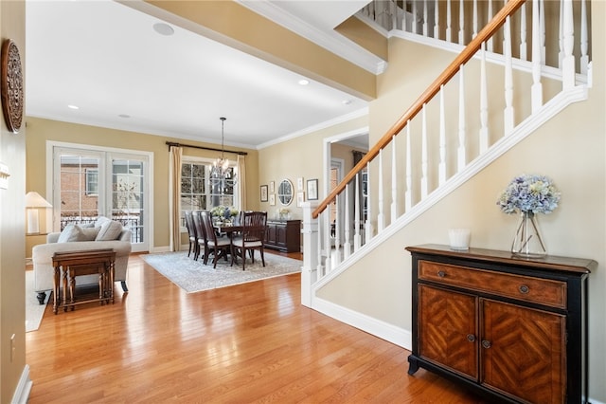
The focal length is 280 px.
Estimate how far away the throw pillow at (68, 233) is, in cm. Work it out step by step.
Endpoints: (60, 233), (81, 233)
Real span: about 27.0 cm
Span in the image = 81 - 60 = 21 px
Depth = focal length * real span / span in the image = 280 * 27.0 / 21 = 360.0 cm
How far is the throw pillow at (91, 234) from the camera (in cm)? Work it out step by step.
Endpoints: (78, 228), (100, 228)
Real span: about 28.7 cm
Span in the image = 100 - 78 = 22 px
Depth = focal length * real span / span in the image = 280 * 28.7 / 22 = 365.3 cm
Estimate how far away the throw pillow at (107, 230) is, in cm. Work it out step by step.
Endpoints: (95, 240), (122, 224)
Real span: about 39.6 cm
Span in the image = sqrt((122 - 95)^2 + (240 - 224)^2) = 31 px
Depth = focal length * real span / span in the image = 280 * 39.6 / 31 = 357.7 cm
